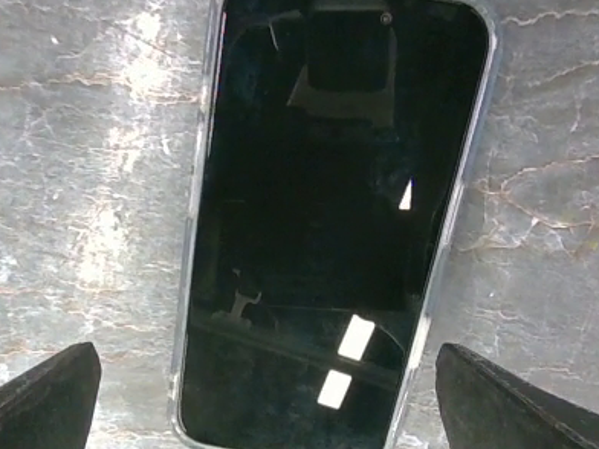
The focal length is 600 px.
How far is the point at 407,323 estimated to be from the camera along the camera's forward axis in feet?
0.607

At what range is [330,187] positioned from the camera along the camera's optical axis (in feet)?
0.566

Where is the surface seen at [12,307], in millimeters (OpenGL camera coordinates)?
(-95, -28, -193)

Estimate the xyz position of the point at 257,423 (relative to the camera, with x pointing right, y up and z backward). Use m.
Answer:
(-0.014, -0.067, -0.195)

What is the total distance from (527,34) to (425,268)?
0.069 m

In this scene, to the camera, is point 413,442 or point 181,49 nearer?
point 181,49

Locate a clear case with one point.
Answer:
[330, 209]

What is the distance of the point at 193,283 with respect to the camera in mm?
185

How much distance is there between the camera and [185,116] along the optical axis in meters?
0.175

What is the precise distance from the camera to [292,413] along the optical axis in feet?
0.633

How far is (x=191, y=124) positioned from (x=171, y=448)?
0.113m

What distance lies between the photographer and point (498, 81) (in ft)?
0.558

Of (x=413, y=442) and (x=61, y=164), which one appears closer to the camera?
(x=61, y=164)

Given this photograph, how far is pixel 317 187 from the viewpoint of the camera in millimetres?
172

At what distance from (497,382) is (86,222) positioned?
0.130 meters

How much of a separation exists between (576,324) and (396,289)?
59 millimetres

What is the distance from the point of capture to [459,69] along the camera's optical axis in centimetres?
16.1

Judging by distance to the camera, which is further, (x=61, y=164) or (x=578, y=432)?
(x=61, y=164)
